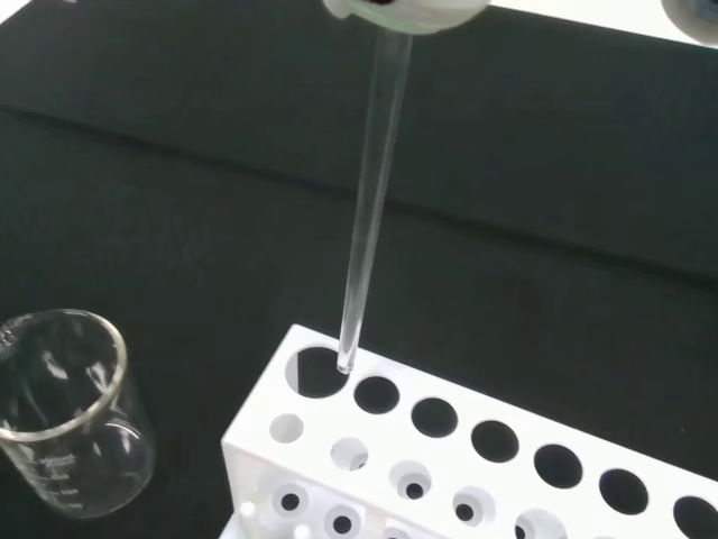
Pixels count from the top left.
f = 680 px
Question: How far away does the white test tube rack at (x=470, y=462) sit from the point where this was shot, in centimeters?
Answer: ~31 centimeters

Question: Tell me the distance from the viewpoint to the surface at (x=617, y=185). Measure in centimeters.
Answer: ~57 centimeters

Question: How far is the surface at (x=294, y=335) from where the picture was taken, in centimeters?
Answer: ~35 centimeters

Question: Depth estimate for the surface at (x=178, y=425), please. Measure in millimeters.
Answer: ~406 millimeters

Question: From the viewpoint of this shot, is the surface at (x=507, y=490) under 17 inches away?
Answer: Yes

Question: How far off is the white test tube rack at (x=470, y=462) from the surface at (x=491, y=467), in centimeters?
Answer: ~1 centimeter

